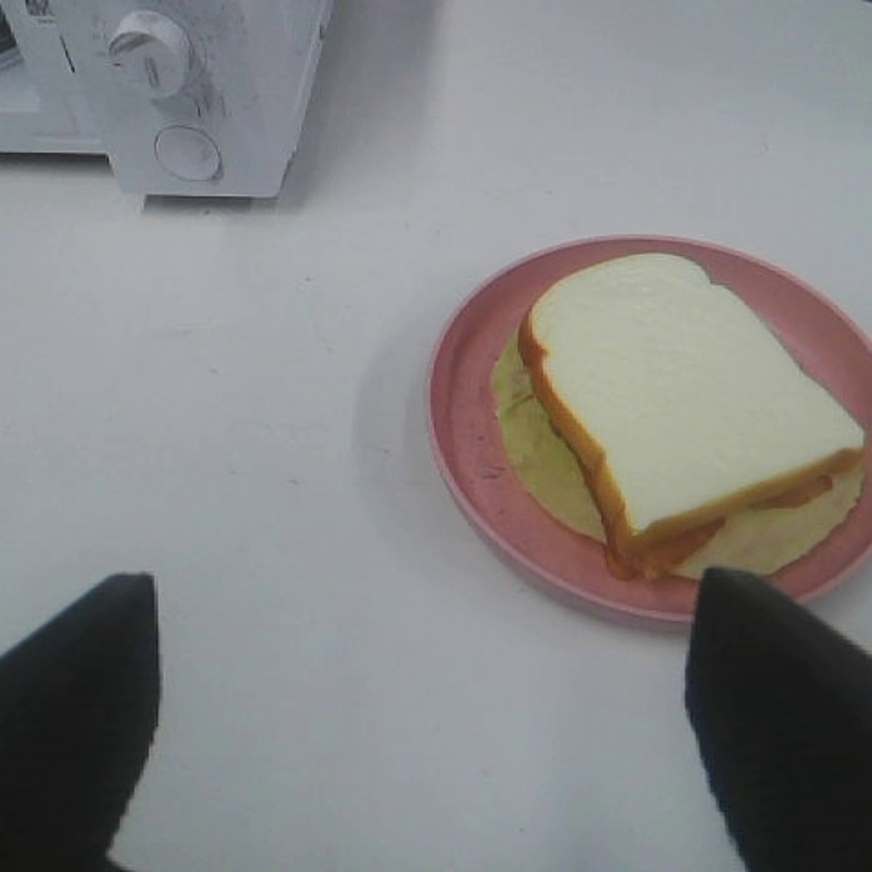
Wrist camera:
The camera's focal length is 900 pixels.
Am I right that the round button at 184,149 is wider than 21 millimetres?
yes
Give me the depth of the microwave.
approximately 462 millimetres
